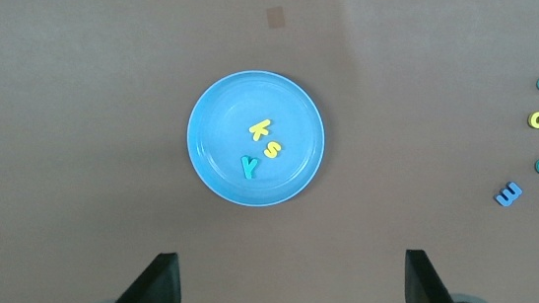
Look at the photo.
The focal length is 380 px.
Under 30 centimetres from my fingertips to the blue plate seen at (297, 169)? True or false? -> false
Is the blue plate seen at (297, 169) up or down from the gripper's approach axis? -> down
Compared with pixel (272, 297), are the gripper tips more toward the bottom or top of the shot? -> top
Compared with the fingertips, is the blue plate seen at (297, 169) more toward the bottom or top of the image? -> top
